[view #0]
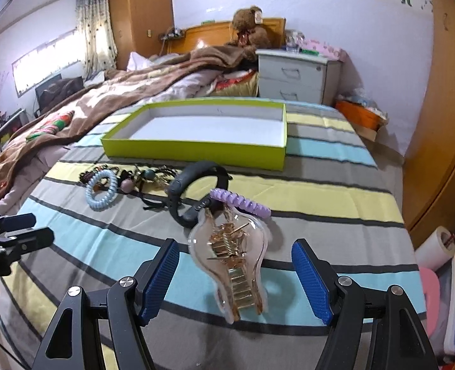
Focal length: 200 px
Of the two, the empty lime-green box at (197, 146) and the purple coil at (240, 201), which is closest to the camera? Looking at the empty lime-green box at (197, 146) and the purple coil at (240, 201), the camera sits closer to the purple coil.
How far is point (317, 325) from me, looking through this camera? Looking through the camera, point (317, 325) is about 99 mm away.
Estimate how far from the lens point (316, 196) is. The camera is separated from point (316, 196) by 190 mm.
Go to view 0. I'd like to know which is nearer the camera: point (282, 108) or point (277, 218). Of point (282, 108) and point (277, 218), nearest the camera position is point (277, 218).
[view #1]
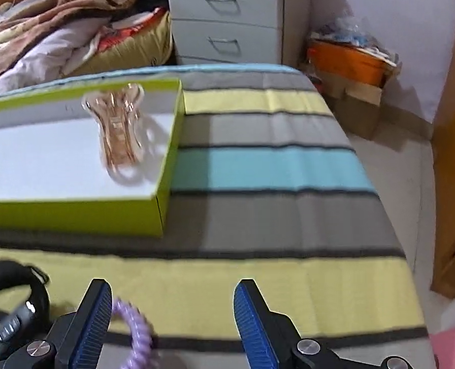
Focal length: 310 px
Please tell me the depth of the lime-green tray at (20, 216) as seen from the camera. Measured from the camera, the lime-green tray at (20, 216) is 163 mm away.
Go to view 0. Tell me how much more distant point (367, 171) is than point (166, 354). The range offset of point (367, 171) beyond point (166, 354) is 123 mm.
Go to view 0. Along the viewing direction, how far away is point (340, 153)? The range from the camera to point (340, 153) is 244 mm.
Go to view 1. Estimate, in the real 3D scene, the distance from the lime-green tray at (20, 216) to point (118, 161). distance from the lime-green tray at (20, 216) to point (118, 161) is roughly 78 mm
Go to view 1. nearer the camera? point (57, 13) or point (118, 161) Comparing how far point (57, 13) and point (118, 161) are from the camera, the nearer is point (118, 161).
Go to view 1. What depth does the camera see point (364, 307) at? Point (364, 307) is at a depth of 146 mm.
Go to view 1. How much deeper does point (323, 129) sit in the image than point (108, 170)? The distance from the camera to point (323, 129) minus the distance to point (108, 170) comes out to 47 mm.
